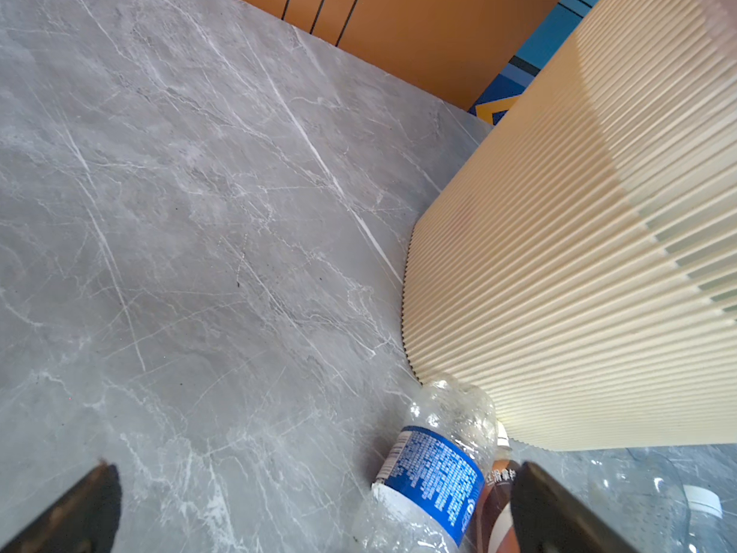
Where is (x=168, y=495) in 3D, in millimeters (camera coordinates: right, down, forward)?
(-116, 118, 225)

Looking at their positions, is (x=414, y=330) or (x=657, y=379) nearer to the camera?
(x=657, y=379)

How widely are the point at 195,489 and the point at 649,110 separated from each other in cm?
29.1

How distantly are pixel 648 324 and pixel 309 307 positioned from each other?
0.209m

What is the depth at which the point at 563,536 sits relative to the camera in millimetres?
84

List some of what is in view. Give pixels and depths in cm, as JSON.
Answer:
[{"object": "blue-label bottle", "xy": [432, 478], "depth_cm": 25.1}]

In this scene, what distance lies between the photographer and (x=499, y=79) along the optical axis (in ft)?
1.781

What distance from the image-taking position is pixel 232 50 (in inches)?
15.77

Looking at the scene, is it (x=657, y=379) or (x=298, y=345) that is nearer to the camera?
(x=657, y=379)

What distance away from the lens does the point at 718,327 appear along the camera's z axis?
0.184m

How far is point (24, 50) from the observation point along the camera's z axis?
289mm

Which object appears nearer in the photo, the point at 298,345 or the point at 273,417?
the point at 273,417

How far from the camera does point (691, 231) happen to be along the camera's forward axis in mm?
173

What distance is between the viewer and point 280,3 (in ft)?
1.514

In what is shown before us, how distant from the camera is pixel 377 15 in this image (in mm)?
472

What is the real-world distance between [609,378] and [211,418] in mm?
232

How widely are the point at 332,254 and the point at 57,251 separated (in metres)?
0.204

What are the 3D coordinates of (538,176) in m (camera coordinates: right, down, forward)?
(0.095, -0.054, 0.243)
